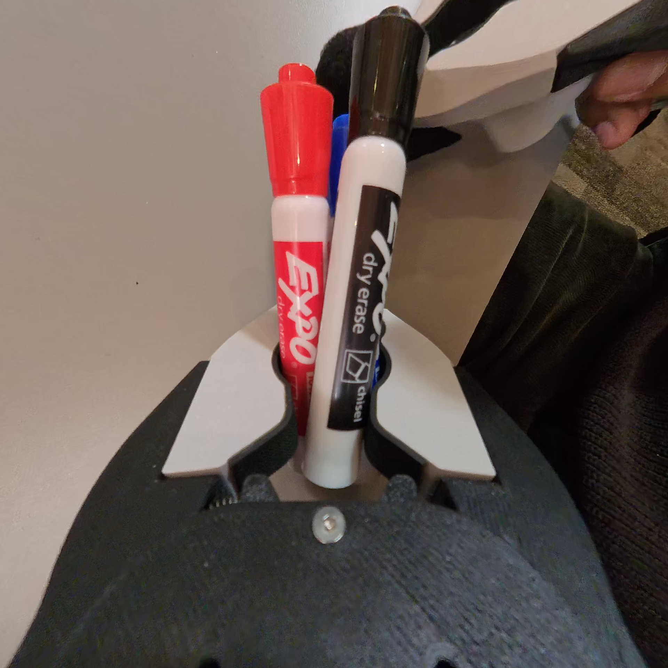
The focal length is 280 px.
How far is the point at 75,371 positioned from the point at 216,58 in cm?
15.9

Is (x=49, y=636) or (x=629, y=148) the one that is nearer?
(x=49, y=636)

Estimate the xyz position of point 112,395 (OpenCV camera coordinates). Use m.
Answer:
(-0.104, 0.029, 0.131)

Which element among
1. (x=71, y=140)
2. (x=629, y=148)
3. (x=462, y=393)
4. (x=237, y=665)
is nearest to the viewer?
(x=237, y=665)

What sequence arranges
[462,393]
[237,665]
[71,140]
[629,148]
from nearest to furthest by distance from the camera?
1. [237,665]
2. [462,393]
3. [71,140]
4. [629,148]

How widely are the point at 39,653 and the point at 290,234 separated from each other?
8.6 cm

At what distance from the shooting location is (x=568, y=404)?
22.1cm

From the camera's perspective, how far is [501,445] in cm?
6.8

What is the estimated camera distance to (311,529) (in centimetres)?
5.0

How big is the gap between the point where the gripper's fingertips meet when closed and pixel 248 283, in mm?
45

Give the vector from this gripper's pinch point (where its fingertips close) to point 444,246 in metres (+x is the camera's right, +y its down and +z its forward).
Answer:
(0.064, -0.041, 0.015)

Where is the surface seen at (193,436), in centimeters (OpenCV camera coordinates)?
(-3.5, 2.6, 7.0)

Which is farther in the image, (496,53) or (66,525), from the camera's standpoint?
(66,525)

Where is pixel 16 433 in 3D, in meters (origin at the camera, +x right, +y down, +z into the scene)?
(-0.141, 0.044, 0.125)

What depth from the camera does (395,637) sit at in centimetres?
3.8

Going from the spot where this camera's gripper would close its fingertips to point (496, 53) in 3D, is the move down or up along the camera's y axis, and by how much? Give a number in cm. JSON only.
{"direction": "up", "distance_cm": 8.1}

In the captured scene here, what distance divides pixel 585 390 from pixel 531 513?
223 mm

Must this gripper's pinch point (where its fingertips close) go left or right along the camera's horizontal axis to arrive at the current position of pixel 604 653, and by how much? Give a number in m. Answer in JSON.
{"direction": "right", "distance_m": 0.040}

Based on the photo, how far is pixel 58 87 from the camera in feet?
0.40

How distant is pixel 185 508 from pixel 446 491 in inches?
2.12

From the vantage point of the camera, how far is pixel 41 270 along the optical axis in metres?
0.12

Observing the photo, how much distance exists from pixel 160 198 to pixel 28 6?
0.09m

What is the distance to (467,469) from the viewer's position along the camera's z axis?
2.48 inches

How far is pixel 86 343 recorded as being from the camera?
5.05 inches

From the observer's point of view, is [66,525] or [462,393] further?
[66,525]

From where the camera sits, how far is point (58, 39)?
0.392 feet

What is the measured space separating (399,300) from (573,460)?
0.17m
